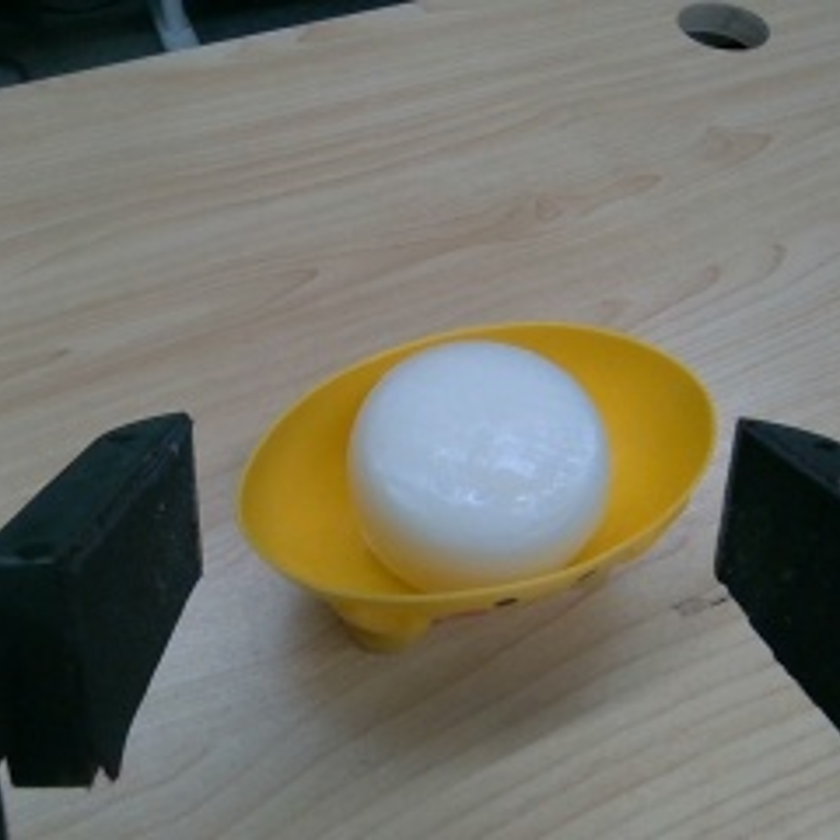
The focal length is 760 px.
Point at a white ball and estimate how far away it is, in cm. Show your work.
Pixel: (481, 460)
Opposite edges: (356, 486), (606, 436)
Apparent size = sqrt((606 - 356)**2 + (486 - 436)**2) = 255 px
True size ~ 6.3 cm
Distance from the camera = focal length * true size / apparent size = 760 * 6.3 / 255 = 18.8 cm
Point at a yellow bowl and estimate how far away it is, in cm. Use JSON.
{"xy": [652, 421], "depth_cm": 21.4}
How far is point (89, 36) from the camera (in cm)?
146.4
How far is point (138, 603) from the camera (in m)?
0.077
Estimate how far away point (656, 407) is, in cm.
21.4
